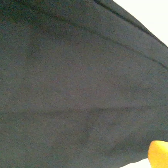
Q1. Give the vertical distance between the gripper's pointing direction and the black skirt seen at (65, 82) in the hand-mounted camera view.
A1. up 3 mm

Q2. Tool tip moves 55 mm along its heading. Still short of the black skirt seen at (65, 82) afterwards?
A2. yes

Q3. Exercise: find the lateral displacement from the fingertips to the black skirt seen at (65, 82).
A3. left 8 mm

